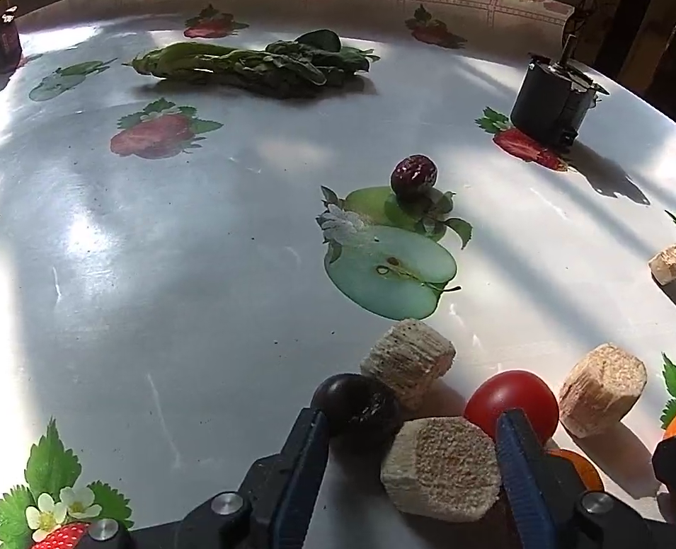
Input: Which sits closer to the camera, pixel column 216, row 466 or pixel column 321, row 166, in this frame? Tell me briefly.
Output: Pixel column 216, row 466.
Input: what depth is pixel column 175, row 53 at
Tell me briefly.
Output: 30.1 cm or so.
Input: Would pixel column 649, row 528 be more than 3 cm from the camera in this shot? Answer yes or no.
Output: Yes.
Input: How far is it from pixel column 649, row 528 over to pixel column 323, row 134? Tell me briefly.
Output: Looks like 26.4 cm.
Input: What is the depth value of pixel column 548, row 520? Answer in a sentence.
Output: It's roughly 6.3 cm from the lens.
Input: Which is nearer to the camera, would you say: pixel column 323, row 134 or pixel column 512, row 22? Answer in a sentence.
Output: Pixel column 323, row 134 is closer.
